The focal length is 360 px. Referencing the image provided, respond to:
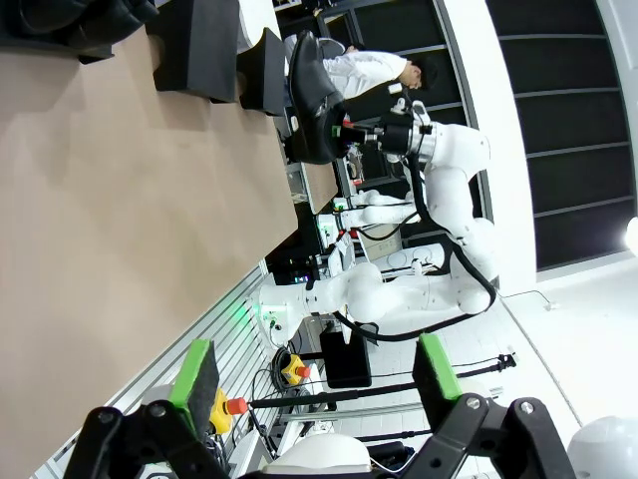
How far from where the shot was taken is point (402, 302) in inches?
38.39

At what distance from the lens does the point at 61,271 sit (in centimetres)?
31.8

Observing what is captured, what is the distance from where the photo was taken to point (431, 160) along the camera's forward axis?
2.319ft

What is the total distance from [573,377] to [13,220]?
3543 millimetres

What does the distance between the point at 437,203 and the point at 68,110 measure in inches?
26.73

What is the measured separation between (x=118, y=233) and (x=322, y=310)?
0.765 meters

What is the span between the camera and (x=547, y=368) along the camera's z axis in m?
2.596

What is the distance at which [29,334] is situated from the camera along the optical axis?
10.28 inches

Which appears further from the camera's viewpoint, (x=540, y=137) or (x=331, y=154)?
(x=540, y=137)

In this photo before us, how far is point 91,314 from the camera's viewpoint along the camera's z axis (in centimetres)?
35.1

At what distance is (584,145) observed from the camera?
136.43 inches

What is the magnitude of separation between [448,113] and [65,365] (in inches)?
175.31

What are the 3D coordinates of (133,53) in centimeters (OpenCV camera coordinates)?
(-30.1, -31.2, 47.8)

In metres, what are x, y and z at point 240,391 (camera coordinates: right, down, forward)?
(-0.209, 0.396, 0.911)

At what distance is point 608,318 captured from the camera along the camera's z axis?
9.343 ft

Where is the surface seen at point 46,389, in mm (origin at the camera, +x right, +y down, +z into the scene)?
(-266, 141, 263)

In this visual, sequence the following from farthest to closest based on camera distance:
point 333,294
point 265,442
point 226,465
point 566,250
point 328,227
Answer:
point 566,250 > point 328,227 > point 333,294 > point 265,442 > point 226,465

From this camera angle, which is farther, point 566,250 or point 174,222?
point 566,250

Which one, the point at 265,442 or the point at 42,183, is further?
the point at 265,442

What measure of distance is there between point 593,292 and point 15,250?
4.679 meters

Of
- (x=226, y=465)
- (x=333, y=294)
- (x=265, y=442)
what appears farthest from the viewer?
(x=333, y=294)

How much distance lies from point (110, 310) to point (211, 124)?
499mm

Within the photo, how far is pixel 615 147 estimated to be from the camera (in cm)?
335.7
